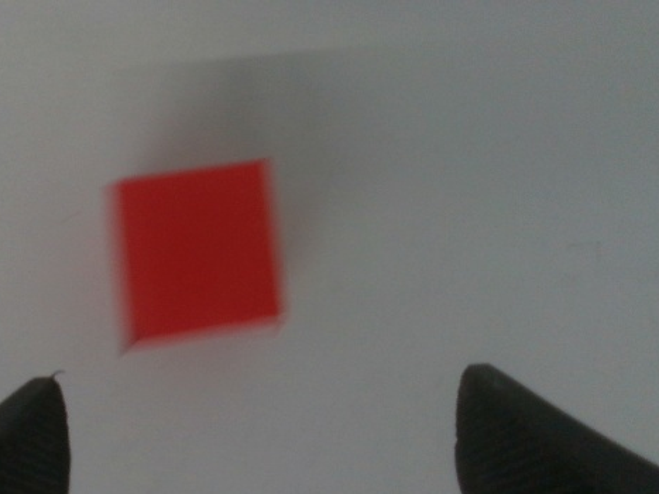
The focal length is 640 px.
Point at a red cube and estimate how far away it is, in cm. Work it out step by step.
Position in the image: (195, 212)
Edge pixels: (190, 170), (206, 328)
Apparent size = √((206 − 190)² + (328 − 170)²) = 159 px
Real size ≈ 5.0 cm
Distance = focal length × real size / apparent size = 640 × 5.0 / 159 = 20.1 cm
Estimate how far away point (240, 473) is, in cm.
24.4
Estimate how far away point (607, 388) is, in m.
0.263
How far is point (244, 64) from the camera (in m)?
0.253
